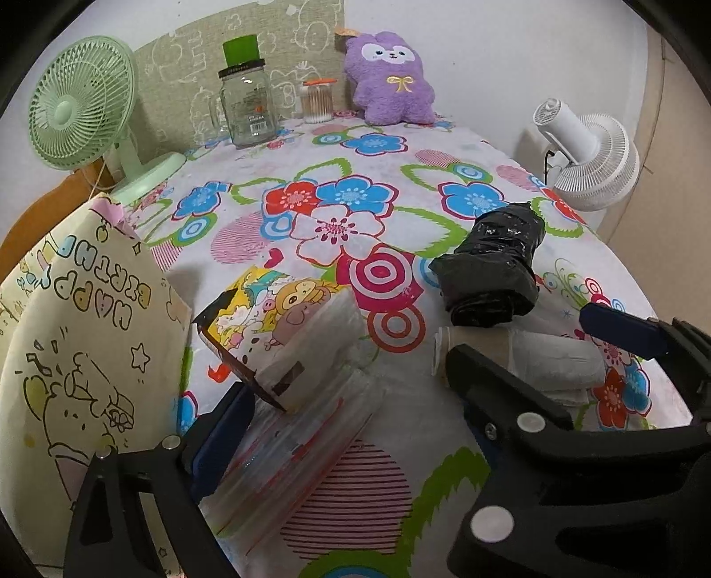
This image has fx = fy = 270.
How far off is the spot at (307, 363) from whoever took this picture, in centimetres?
9.4 cm.

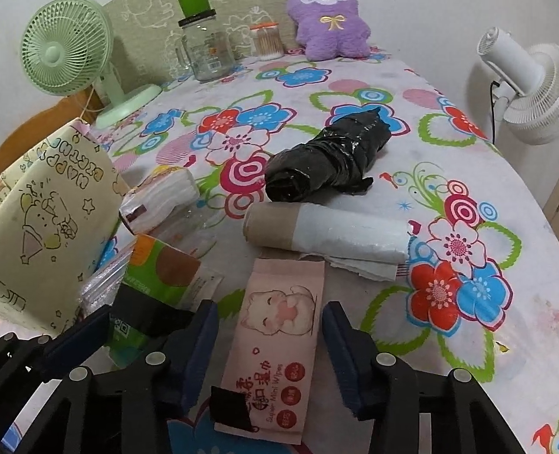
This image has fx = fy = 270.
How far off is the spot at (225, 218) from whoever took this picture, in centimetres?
18.3 cm.

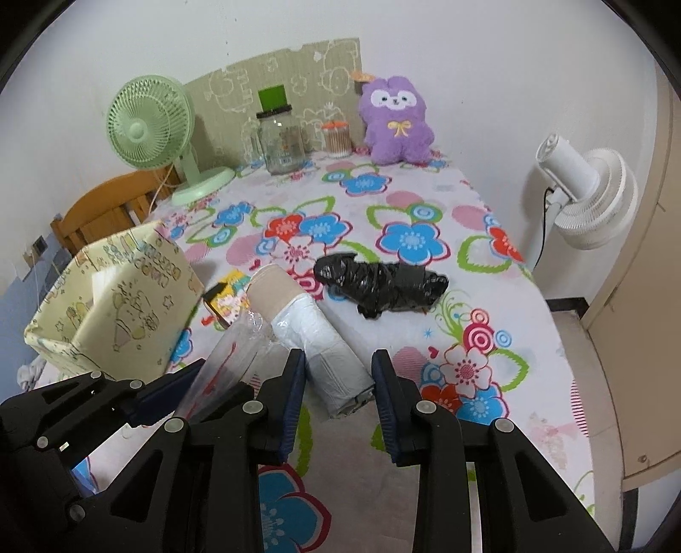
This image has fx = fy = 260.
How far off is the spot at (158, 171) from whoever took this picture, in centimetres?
56.1 cm.

